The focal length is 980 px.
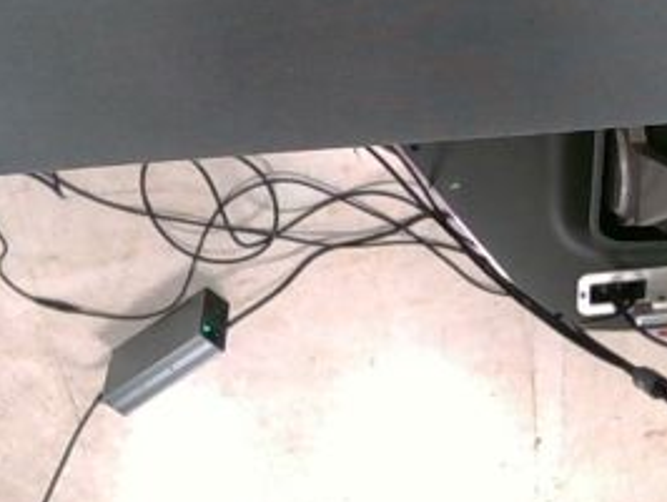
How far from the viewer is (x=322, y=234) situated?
138.1 centimetres

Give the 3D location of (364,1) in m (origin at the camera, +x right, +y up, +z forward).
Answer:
(0.007, 0.055, 0.211)

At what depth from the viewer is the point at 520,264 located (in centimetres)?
99.5

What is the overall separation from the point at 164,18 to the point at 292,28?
2.8cm

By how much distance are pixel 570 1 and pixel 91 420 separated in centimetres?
152.3

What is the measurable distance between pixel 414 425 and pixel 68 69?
4.787 ft

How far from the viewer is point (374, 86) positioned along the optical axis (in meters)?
0.225

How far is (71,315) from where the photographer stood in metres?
1.484

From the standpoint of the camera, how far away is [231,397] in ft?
5.221

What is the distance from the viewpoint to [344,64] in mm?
221

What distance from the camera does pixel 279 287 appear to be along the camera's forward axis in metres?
1.442

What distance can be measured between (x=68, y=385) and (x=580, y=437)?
2.747ft

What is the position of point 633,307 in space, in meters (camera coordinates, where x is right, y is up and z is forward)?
(0.315, -0.058, 1.024)

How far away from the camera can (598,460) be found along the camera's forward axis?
1689 millimetres

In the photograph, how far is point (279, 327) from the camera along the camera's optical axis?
4.896 ft

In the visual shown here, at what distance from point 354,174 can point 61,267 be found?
0.453 m

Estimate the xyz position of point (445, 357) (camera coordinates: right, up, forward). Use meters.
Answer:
(0.173, -0.161, 1.530)

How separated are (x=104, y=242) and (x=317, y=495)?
635 mm
